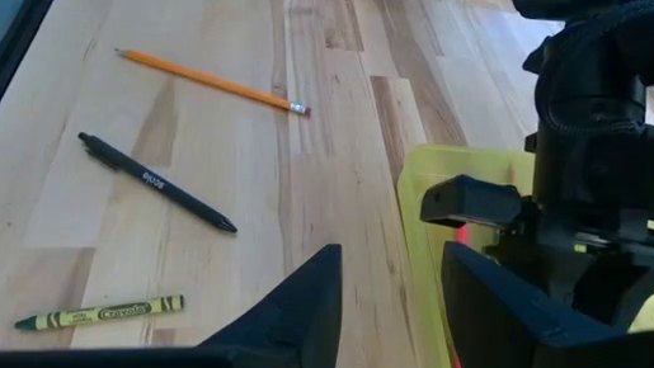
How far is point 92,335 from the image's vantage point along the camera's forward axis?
0.25 metres

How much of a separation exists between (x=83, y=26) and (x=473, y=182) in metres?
0.40

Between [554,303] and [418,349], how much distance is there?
23.2 cm

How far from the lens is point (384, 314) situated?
0.29 metres

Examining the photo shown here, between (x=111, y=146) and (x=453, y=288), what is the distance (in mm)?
311

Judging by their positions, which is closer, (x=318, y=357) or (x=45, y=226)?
(x=318, y=357)

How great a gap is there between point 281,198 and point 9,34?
0.966 ft

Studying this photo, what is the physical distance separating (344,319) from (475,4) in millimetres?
500

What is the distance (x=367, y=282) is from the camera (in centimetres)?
30.0

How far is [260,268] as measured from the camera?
294 millimetres

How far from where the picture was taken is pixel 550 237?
0.633 ft

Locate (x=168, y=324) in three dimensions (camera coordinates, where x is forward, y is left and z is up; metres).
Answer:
(0.262, 0.099, -0.088)

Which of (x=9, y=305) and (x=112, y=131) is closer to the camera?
(x=9, y=305)

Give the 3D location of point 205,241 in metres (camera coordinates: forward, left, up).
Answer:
(0.299, 0.086, -0.041)

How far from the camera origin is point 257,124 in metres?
0.37

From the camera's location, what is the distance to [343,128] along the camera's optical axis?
38.8 centimetres

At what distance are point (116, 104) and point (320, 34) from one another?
228mm

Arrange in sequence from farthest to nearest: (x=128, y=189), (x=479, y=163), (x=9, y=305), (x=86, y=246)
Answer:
(x=479, y=163), (x=128, y=189), (x=86, y=246), (x=9, y=305)

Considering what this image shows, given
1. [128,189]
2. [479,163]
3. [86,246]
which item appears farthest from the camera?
[479,163]

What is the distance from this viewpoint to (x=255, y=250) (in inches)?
11.86

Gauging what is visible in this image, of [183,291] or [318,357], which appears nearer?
[318,357]

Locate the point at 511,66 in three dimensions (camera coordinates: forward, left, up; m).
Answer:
(0.500, -0.230, 0.146)

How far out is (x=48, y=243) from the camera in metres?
0.28
